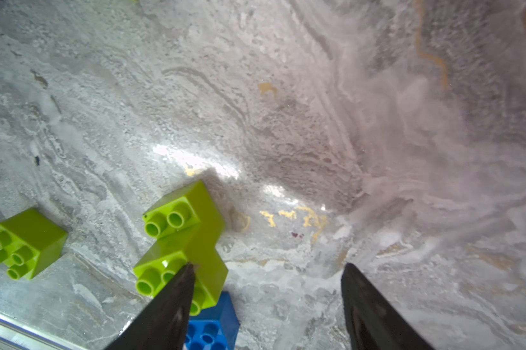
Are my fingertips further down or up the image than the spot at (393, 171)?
In the image, the fingertips appear further down.
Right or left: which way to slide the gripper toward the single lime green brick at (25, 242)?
My answer: left.
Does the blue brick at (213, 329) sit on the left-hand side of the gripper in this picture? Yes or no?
yes
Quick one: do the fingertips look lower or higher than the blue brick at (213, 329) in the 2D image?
The fingertips are higher in the 2D image.
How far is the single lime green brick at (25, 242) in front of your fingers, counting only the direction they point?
3.8 cm ahead.
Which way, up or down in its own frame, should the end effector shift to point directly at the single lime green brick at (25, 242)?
Move down.
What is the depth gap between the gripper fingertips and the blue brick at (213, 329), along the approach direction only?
Roughly 1.3 cm ahead of the tips.
